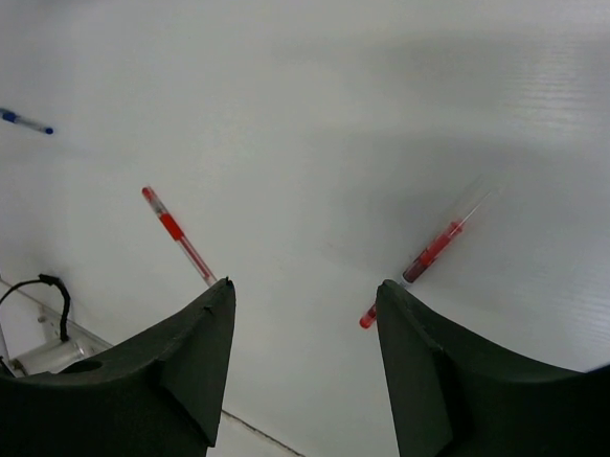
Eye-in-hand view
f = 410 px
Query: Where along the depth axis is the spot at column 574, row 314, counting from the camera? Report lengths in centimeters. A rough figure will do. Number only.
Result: 23
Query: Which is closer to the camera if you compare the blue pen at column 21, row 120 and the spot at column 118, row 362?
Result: spot at column 118, row 362
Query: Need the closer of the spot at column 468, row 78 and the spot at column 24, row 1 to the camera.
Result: spot at column 468, row 78
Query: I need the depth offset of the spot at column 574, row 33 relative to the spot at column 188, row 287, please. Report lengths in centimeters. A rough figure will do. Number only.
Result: -24
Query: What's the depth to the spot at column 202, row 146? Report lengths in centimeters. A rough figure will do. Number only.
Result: 37
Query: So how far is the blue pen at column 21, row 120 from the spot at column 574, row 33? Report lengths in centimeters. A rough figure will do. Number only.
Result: 62
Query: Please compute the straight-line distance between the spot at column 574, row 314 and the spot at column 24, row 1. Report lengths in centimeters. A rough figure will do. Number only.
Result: 61
